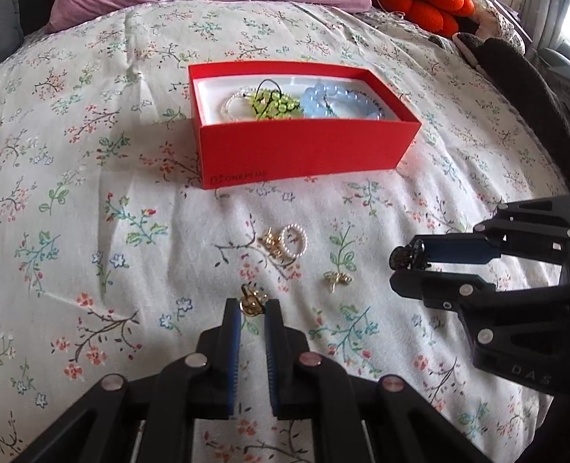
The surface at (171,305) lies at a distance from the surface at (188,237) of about 0.045 meters.
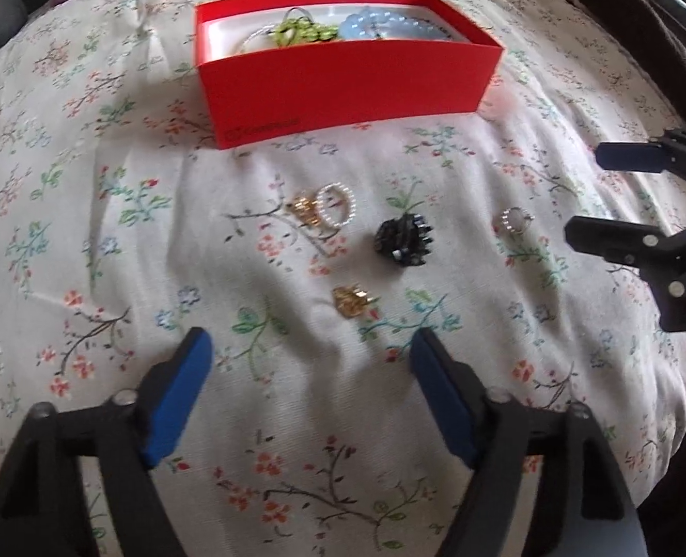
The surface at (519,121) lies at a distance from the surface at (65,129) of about 0.334 meters.
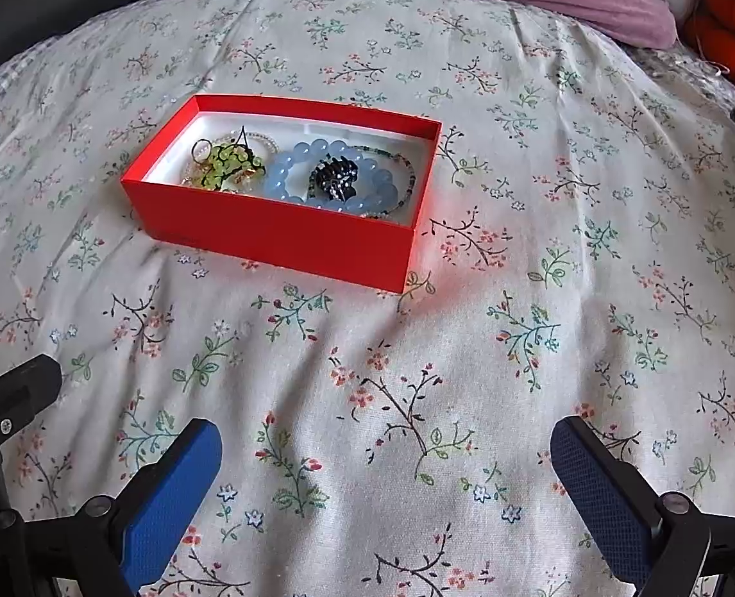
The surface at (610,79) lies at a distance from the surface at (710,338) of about 0.288 meters.
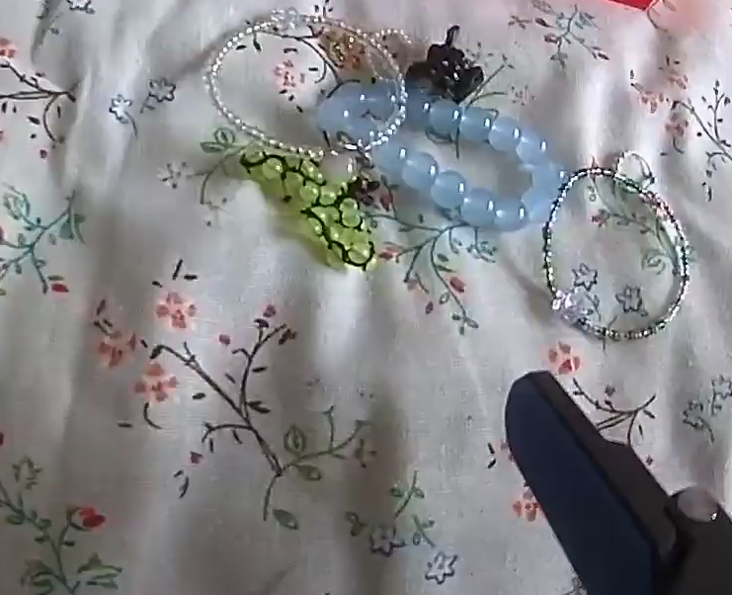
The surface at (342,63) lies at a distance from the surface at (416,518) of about 0.147 meters.
